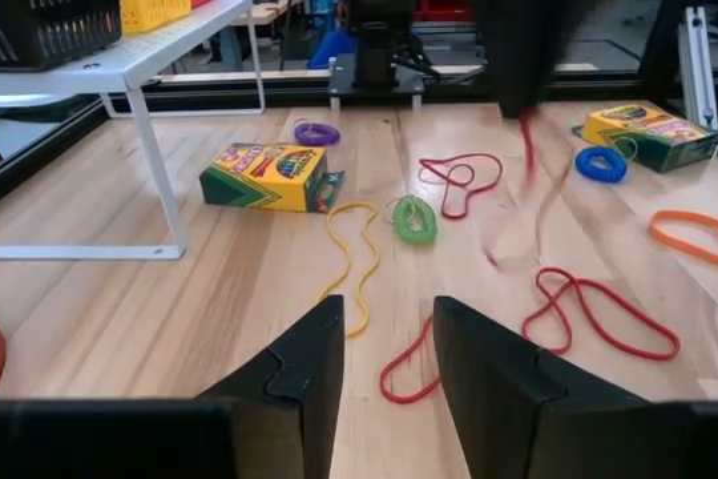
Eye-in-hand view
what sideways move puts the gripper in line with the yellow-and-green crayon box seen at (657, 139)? 27.6 cm right
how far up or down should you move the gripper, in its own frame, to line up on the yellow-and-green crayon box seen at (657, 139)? 1.1 cm up
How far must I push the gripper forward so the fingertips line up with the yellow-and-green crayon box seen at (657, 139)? approximately 31.5 cm
